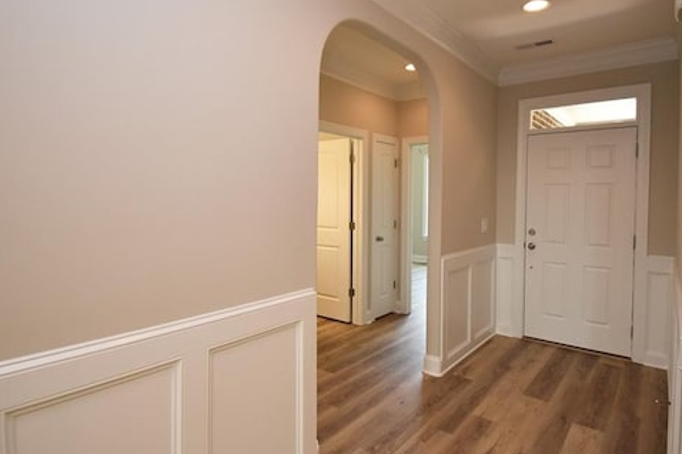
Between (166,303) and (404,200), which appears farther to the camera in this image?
(404,200)

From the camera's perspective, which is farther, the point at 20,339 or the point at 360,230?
the point at 360,230

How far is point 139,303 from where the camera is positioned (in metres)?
1.36

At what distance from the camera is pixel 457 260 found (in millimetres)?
3288

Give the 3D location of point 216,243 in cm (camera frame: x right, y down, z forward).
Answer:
(-46, 6, 156)

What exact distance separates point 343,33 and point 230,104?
6.31 ft

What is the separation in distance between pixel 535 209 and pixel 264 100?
3017 millimetres

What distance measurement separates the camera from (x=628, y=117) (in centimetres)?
336

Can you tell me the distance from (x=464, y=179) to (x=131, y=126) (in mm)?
2660

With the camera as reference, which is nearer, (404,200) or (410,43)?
(410,43)

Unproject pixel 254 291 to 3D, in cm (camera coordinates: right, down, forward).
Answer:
(-35, 26, 172)

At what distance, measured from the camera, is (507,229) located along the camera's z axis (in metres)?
3.92

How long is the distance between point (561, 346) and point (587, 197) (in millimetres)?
1376

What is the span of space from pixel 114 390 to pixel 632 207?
378cm

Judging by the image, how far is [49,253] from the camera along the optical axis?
116 cm

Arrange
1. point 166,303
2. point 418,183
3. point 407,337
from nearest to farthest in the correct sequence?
point 166,303, point 407,337, point 418,183

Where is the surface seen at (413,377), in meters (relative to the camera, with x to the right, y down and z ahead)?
(0.56, 1.14, 3.15)

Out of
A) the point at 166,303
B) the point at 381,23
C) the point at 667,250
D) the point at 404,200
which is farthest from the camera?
the point at 404,200

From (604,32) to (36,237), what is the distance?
3633mm

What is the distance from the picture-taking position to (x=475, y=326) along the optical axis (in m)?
3.67

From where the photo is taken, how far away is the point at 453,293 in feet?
10.7

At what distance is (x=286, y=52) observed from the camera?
1.75 metres

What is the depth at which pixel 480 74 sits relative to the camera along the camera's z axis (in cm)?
354
